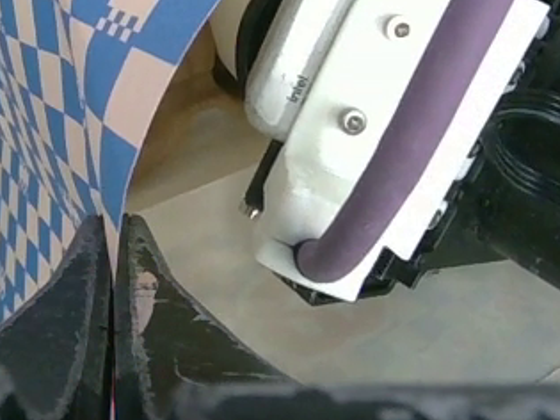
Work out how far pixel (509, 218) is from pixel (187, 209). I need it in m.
0.167 metres
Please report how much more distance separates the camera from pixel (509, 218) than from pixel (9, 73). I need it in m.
0.052 metres
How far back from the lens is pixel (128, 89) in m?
0.116 metres
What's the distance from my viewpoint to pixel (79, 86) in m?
0.132 metres
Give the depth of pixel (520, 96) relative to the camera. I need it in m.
0.211 metres
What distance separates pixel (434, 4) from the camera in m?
0.155 metres
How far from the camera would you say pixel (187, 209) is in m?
0.351 metres
